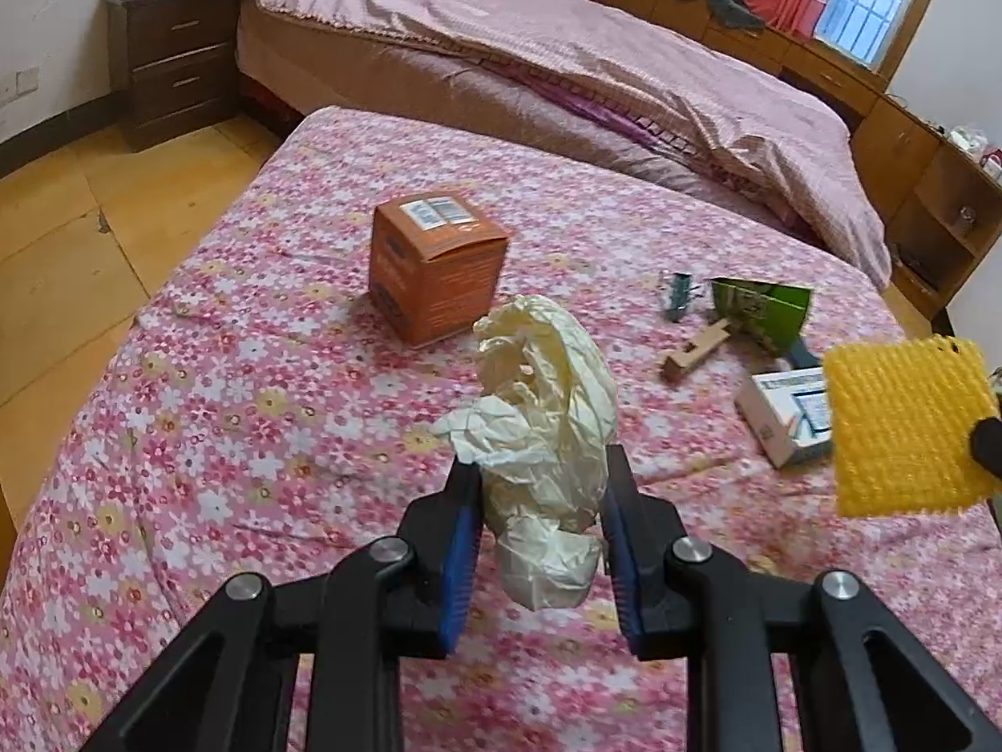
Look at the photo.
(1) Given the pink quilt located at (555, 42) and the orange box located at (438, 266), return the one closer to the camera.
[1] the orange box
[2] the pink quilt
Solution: 1
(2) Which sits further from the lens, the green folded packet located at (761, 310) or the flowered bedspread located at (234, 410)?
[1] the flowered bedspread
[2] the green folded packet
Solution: 2
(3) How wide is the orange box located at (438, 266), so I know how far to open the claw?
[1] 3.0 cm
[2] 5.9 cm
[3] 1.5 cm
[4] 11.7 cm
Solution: 2
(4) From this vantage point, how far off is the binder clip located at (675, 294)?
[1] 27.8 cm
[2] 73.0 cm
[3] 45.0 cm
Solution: 1
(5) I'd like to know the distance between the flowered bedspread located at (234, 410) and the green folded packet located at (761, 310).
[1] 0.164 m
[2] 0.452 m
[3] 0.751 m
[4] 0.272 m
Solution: 4
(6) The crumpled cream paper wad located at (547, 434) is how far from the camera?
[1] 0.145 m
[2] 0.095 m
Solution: 2
